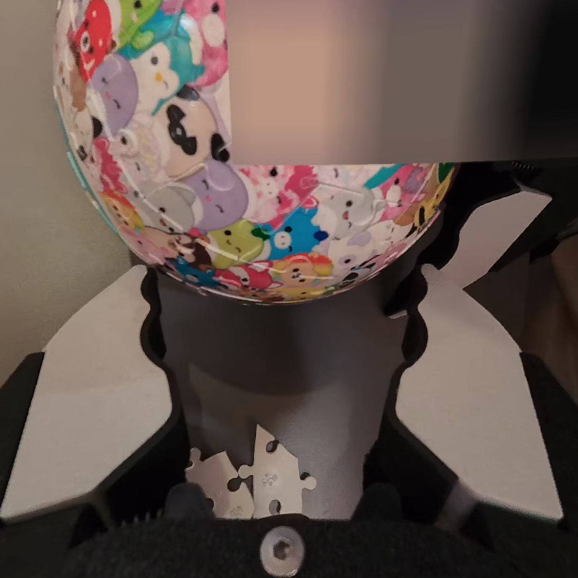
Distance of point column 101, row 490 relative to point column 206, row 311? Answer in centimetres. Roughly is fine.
12 cm
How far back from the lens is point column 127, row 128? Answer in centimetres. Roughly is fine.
8 cm
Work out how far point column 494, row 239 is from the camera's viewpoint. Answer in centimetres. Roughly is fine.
15 cm
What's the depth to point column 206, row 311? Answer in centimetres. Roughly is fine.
18 cm
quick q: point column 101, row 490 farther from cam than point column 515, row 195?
no
